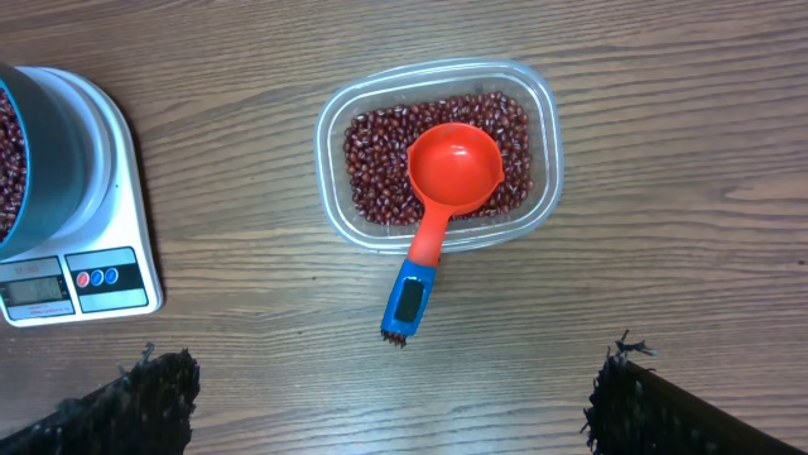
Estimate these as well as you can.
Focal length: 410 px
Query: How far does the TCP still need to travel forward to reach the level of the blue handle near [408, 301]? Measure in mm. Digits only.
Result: 142
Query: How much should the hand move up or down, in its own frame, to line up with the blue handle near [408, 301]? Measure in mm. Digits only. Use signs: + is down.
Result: 78
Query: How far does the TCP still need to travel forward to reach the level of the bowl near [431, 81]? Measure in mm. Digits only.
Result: 211
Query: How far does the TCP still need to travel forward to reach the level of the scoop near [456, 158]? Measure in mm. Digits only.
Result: 208
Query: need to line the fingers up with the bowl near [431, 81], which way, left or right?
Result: right
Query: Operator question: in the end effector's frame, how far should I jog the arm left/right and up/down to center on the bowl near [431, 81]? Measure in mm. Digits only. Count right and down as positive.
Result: [19, -46]
